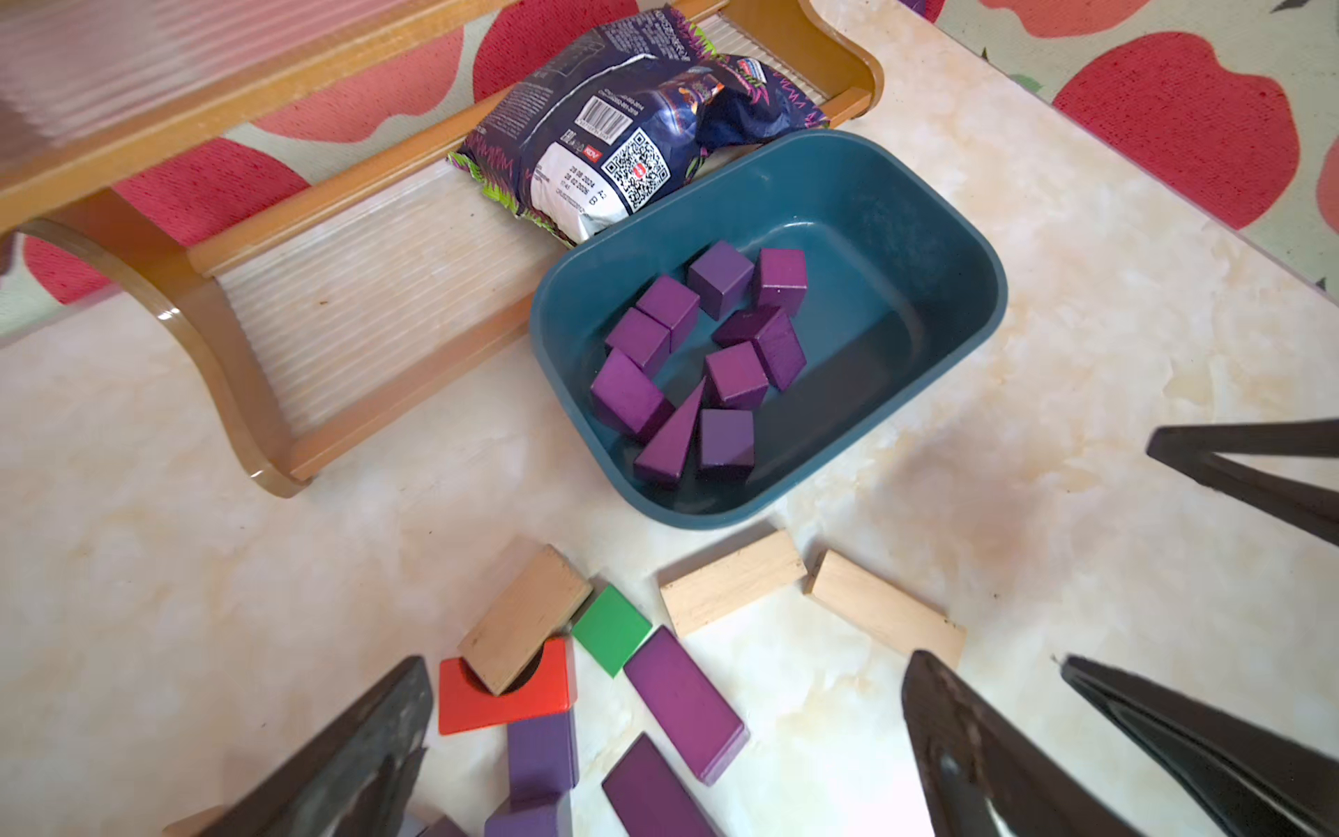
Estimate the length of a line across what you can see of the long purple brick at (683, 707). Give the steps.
True span ~ 3.0 cm
Opposite edges: (660, 726), (712, 685)
Span in the image = sqrt((712 - 660)**2 + (726 - 685)**2) = 66 px
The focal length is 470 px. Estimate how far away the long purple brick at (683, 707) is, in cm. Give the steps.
Distance = focal length * true span / span in the image = 470 * 3.0 / 66 = 21.4 cm
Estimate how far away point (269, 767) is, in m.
0.224
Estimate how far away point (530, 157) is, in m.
0.295
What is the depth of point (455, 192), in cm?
36.2
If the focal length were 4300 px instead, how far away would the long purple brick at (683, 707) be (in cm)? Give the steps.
Distance = focal length * true span / span in the image = 4300 * 3.0 / 66 = 195.5 cm
